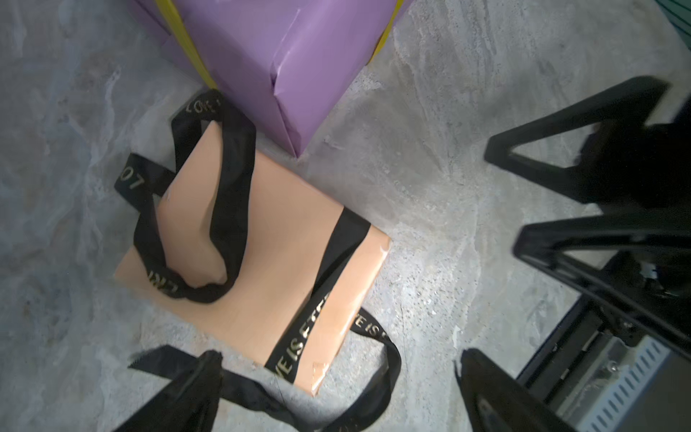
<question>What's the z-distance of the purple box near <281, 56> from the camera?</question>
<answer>The purple box near <281, 56> sits about 12.2 cm away.</answer>
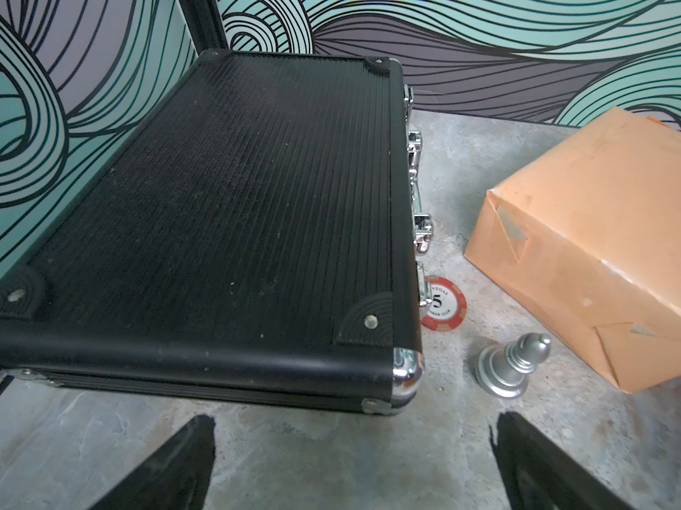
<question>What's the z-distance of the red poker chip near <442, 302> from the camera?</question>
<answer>The red poker chip near <442, 302> sits about 19.2 cm away.</answer>
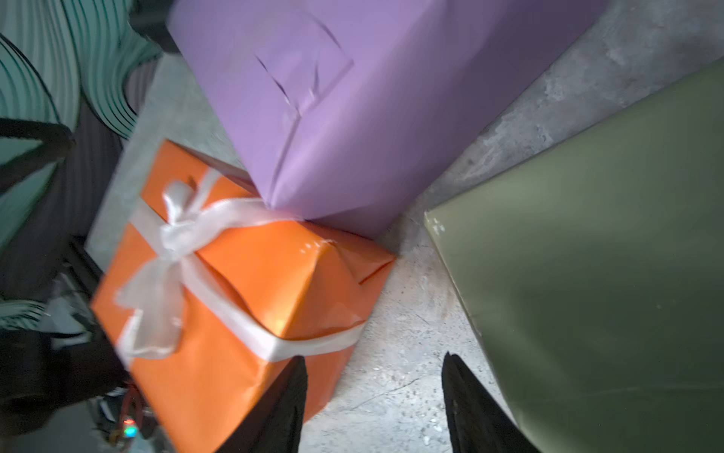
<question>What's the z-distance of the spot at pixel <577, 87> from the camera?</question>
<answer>The spot at pixel <577, 87> sits about 18.8 cm away.</answer>
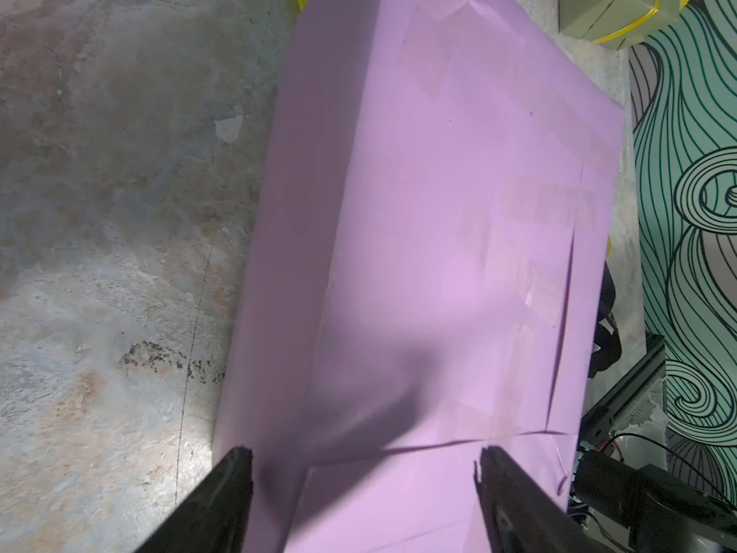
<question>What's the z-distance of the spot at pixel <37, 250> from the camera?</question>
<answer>The spot at pixel <37, 250> sits about 15.5 cm away.</answer>
